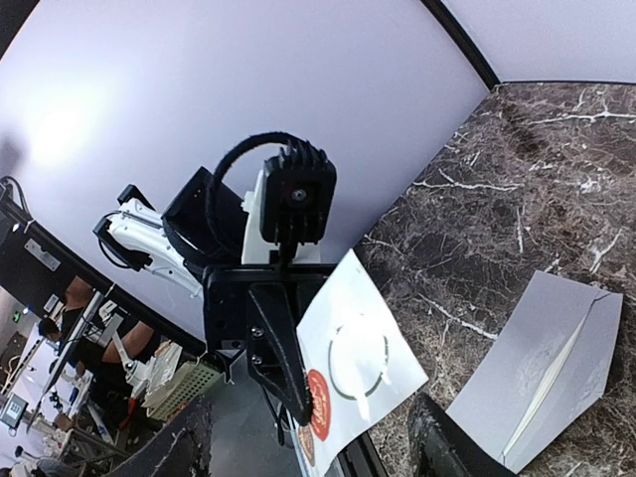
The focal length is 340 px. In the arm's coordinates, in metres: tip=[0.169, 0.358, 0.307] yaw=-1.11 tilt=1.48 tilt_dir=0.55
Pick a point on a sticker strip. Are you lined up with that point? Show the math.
Sticker strip: at (384, 343)
Spot straight below the gripper: (359, 434)
Gap right in the image ≈ 0.022 m
Gap up in the image ≈ 0.024 m
Image right, in the arm's axes = (cos(yaw), sin(yaw)) = (cos(-1.11), sin(-1.11)) = (0.445, -0.896)
Image up, in the arm's axes = (-sin(yaw), cos(yaw)) = (0.896, 0.445)
Move = gap right * image right + gap up * image up = 0.022 * (0.445, -0.896) + 0.024 * (0.896, 0.445) = (0.031, -0.009) m
Goal = tip + move = (0.169, 0.358) + (0.031, -0.009) = (0.200, 0.349) m
Length of the move = sqrt(0.031^2 + (-0.009)^2) = 0.032 m
Lined up (within 0.02 m)? 0.032 >= 0.02, so no
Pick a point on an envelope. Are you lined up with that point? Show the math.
Envelope: at (542, 366)
Spot straight below the gripper: (359, 434)
Gap right in the image ≈ 0.057 m
Gap up in the image ≈ 0.120 m
Image right, in the arm's axes = (cos(yaw), sin(yaw)) = (cos(-1.11), sin(-1.11)) = (0.445, -0.896)
Image up, in the arm's axes = (-sin(yaw), cos(yaw)) = (0.896, 0.445)
Move = gap right * image right + gap up * image up = 0.057 * (0.445, -0.896) + 0.120 * (0.896, 0.445) = (0.133, 0.002) m
Goal = tip + move = (0.169, 0.358) + (0.133, 0.002) = (0.302, 0.360) m
Length of the move = sqrt(0.133^2 + 0.002^2) = 0.133 m
Lined up (within 0.02 m)? 0.133 >= 0.02, so no
